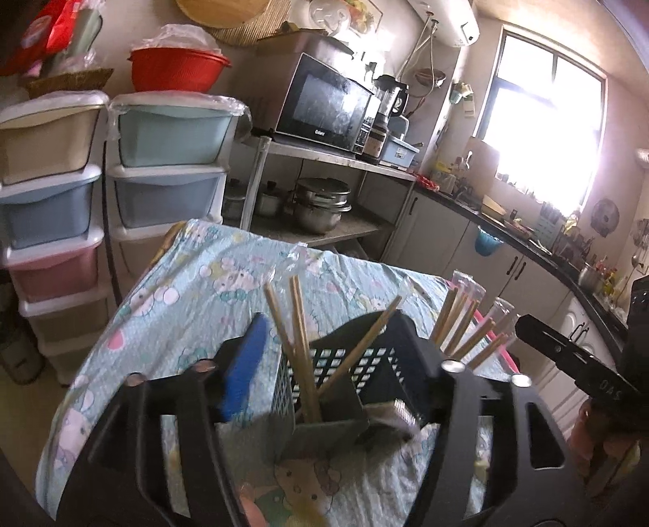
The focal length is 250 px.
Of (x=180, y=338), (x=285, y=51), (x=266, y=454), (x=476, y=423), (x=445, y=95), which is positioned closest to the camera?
(x=476, y=423)

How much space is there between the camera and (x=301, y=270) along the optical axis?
516 mm

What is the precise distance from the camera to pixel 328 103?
69.1 cm

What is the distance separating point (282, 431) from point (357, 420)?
0.069 meters

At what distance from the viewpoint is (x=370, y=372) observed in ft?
0.805

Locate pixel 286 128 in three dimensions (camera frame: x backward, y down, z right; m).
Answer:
(-0.640, -0.370, -0.106)

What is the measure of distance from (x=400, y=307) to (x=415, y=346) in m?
0.446

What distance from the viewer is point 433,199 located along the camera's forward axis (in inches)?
56.20

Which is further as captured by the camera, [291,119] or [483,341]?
[291,119]

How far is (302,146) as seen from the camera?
723 millimetres

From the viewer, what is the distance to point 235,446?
0.190m

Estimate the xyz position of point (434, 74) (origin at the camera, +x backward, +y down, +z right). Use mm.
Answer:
(-1298, -1312, 788)

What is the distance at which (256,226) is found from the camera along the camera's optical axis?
3.089 ft

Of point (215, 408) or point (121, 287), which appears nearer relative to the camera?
point (215, 408)

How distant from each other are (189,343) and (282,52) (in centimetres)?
78.3

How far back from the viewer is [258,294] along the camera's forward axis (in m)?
0.411

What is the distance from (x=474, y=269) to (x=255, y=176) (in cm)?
133.4

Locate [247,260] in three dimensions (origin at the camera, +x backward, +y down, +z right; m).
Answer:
(-0.489, 0.004, -0.153)

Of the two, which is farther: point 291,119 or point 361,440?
point 291,119

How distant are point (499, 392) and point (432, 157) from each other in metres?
2.058

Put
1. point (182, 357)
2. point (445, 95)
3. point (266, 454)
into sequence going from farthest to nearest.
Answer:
point (445, 95)
point (182, 357)
point (266, 454)

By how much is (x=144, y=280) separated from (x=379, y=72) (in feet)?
5.254

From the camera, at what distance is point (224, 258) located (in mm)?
468
